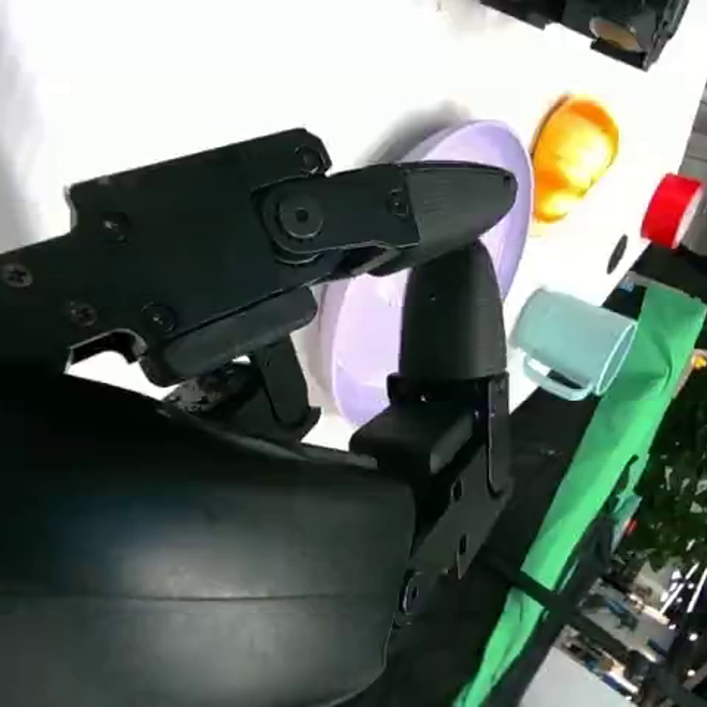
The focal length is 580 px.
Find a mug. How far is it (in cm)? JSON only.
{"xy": [569, 338], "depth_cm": 53.0}
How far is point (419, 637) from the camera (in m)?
0.80
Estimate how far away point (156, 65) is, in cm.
18.1
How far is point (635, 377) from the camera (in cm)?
107.2
